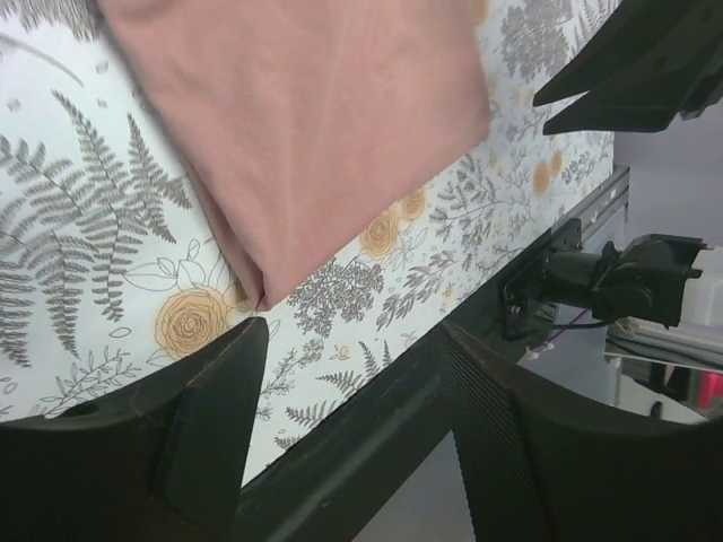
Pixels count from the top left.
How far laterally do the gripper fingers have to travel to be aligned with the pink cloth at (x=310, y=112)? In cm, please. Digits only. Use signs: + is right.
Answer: -2.5
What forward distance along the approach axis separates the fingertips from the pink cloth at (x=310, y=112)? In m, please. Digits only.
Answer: 0.158
